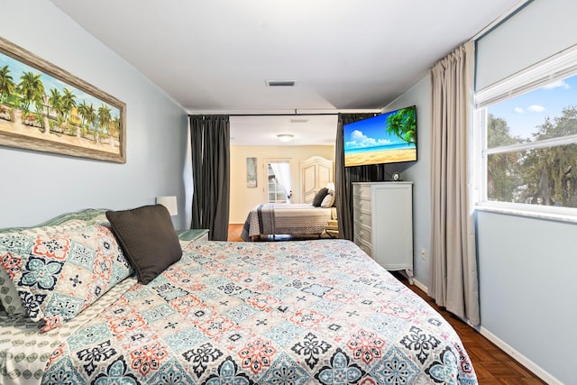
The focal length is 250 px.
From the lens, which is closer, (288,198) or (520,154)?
(520,154)

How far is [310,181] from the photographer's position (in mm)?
7637

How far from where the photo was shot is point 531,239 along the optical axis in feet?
5.30

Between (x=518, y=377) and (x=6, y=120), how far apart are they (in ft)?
10.8

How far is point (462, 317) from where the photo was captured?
2201 mm

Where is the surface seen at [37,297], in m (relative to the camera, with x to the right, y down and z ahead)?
(-0.99, 0.41, 0.99)

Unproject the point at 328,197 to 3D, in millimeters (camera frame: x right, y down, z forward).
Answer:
(860, 116, 5383)

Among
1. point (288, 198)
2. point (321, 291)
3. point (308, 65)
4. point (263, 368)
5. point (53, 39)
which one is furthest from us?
point (288, 198)

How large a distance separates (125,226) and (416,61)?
2.84 meters

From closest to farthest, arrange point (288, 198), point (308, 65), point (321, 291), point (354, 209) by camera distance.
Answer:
point (321, 291)
point (308, 65)
point (354, 209)
point (288, 198)

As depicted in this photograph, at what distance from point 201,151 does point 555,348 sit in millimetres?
4194

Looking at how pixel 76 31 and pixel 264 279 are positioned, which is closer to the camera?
pixel 264 279

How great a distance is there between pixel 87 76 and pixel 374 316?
2.49 meters

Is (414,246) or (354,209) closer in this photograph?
(414,246)

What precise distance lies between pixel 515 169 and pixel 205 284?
2.30 metres

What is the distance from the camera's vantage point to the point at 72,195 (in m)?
1.74

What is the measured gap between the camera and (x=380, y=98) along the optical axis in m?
3.56

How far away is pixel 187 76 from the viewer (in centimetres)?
272

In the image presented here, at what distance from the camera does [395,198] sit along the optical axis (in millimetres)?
3123

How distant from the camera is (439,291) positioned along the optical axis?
244cm

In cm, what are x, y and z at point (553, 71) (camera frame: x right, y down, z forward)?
(159, -72, 151)

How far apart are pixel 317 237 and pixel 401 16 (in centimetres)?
407

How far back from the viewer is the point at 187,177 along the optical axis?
4.02 m
